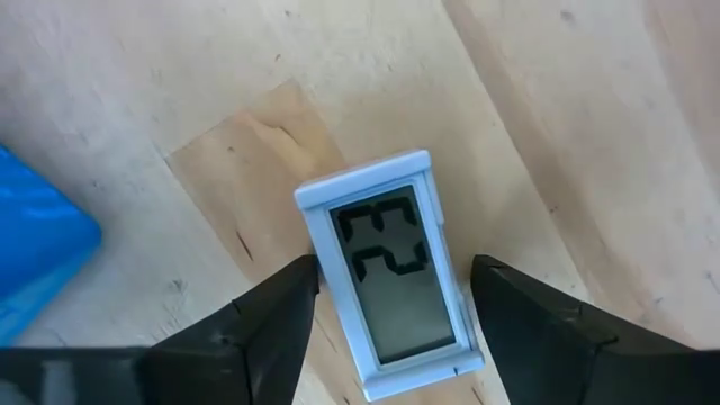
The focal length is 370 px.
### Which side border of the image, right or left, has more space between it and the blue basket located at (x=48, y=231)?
Right.

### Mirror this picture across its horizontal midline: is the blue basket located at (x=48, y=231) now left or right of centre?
Left.

